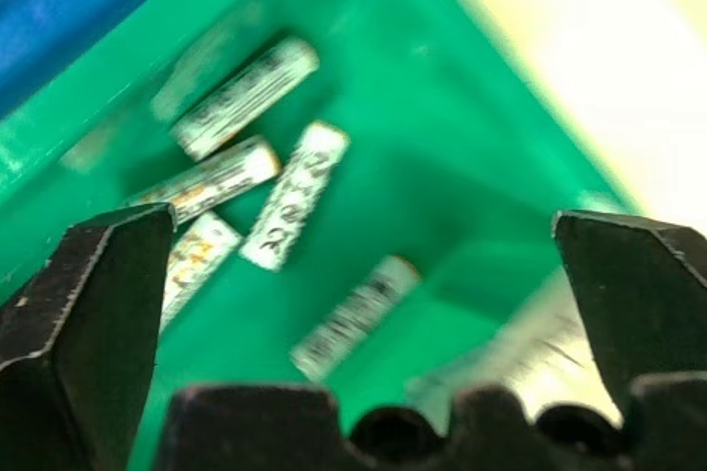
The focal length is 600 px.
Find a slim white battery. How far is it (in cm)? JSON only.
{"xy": [349, 325], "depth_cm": 19.4}
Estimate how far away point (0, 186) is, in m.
0.11
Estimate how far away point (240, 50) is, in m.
0.17
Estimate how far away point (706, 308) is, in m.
0.07
